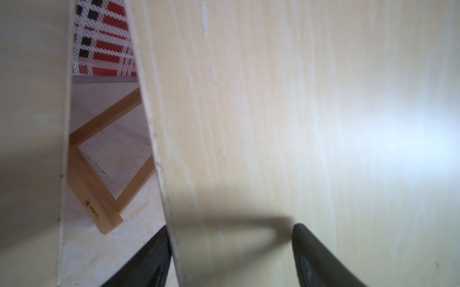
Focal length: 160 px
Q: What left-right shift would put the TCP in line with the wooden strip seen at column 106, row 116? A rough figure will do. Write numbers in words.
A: Twenty-two centimetres left.
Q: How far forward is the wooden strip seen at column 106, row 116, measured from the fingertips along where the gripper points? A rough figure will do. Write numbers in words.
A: Twenty centimetres.
